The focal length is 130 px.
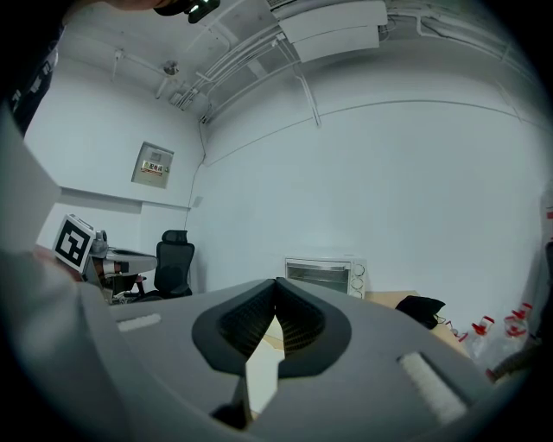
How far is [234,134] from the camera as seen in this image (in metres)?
1.50

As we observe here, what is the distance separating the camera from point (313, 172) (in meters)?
0.93

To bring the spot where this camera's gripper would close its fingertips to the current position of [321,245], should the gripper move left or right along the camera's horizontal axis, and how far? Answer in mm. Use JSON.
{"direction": "right", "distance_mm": 306}

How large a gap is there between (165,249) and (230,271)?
0.82 meters

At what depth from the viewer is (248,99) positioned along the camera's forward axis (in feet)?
4.85

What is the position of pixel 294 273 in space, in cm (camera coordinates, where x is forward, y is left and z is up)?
(66.7, -8.9, -30.8)

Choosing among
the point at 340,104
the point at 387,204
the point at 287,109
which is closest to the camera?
the point at 387,204

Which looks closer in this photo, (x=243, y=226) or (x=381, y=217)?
(x=381, y=217)

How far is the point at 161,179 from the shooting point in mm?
1316

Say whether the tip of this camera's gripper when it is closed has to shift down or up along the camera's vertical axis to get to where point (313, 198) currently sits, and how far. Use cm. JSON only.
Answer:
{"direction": "up", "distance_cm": 18.3}

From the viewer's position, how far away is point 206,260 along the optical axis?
4.897ft

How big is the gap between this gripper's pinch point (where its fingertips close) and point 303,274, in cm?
60.7

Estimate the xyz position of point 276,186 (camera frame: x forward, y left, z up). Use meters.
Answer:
(1.084, 0.013, 0.255)

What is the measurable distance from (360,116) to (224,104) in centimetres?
184.5

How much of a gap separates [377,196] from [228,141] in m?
1.77

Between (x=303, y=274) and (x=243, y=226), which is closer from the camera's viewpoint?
(x=303, y=274)

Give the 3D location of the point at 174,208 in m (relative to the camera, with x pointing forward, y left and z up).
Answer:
(1.468, 1.371, 0.102)

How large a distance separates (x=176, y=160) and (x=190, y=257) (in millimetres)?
1339

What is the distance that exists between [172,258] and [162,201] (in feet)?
2.38

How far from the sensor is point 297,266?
2.066ft

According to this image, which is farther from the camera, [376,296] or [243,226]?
[243,226]

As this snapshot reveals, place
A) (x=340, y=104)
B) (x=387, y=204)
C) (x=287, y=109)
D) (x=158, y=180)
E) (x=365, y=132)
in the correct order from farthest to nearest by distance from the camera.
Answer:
(x=158, y=180) > (x=287, y=109) > (x=340, y=104) > (x=365, y=132) > (x=387, y=204)

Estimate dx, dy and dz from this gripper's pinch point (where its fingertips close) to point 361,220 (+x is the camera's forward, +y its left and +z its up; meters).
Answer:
(0.631, -0.533, 0.025)

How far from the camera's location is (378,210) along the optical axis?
27.22 inches

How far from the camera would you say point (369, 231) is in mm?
707

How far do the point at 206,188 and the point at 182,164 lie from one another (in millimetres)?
521

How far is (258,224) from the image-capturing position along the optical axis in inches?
44.62
